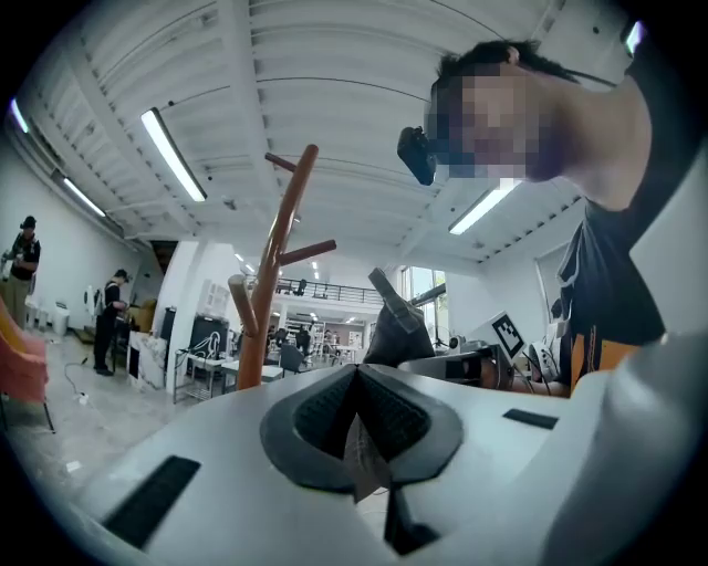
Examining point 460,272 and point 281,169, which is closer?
point 281,169

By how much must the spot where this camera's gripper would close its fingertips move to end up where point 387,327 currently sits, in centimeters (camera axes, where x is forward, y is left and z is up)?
(8.0, -2.9, -0.1)

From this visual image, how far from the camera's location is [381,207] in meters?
2.111

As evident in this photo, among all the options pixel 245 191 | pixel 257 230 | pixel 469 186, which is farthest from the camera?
pixel 257 230

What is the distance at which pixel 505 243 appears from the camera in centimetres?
236.6

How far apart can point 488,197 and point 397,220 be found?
1.290m

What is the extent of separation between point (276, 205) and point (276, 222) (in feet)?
6.732

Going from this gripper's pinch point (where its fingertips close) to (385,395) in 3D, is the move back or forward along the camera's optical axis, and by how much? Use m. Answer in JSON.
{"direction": "back", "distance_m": 0.034}

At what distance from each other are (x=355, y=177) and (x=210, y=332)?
3.184 m

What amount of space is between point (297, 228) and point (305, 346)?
125.06 inches

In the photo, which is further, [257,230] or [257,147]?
[257,230]

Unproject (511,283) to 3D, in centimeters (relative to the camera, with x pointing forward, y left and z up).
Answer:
(231.5, -275.5, -3.2)

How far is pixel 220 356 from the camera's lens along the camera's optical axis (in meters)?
1.957

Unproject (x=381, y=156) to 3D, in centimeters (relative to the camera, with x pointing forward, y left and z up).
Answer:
(142.2, -25.0, 125.4)

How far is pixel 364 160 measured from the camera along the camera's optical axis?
148.7 cm

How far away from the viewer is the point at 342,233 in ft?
9.051

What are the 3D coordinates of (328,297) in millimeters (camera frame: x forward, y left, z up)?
(5169, 881, -511)

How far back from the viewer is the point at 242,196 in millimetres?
1896

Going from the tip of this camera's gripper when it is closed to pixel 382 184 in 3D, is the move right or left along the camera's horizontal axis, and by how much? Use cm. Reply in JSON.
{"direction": "right", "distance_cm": 29.5}

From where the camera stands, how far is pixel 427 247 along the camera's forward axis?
2.846 meters

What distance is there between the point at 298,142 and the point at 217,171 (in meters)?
1.152

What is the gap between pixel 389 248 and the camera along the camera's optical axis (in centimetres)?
294.6

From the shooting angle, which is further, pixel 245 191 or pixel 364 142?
pixel 245 191

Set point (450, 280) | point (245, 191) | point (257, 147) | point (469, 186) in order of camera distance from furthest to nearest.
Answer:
point (450, 280) > point (245, 191) > point (469, 186) > point (257, 147)

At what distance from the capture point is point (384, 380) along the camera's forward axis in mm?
82

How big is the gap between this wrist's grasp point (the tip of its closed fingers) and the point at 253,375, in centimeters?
17.3

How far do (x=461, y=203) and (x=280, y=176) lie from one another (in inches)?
88.47
